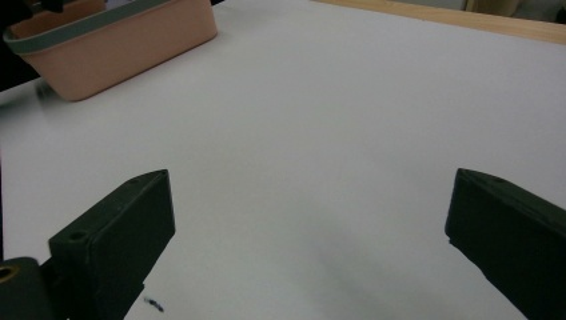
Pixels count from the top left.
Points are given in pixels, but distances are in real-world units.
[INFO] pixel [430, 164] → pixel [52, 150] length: 37 centimeters.
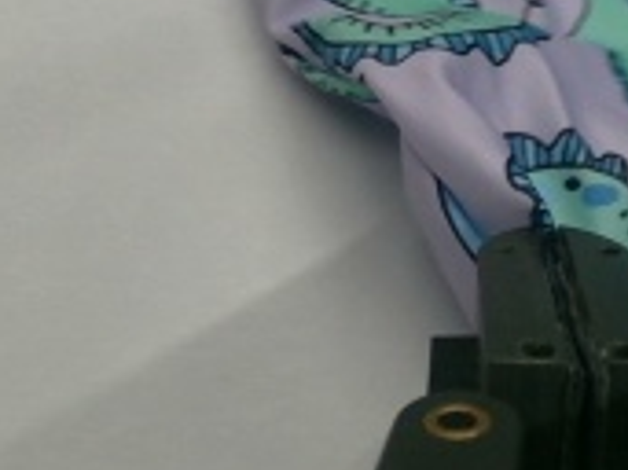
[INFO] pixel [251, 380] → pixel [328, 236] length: 3 centimeters.
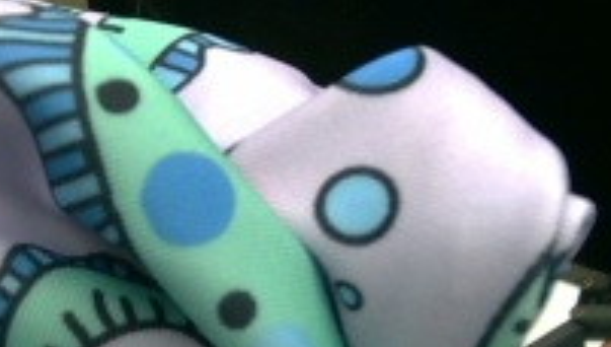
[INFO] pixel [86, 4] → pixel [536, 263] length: 150 centimeters.
